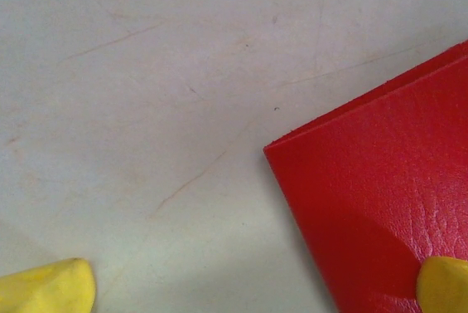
> Is the red cover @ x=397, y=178 beyond where the jaws end up after a 3.1 centimetres advance along their pointing direction? Return a boolean.
false
> Report the horizontal and vertical correction that brings the gripper in line with the red cover. A rough figure will do. Say it as you would aloud.
four centimetres right, two centimetres up
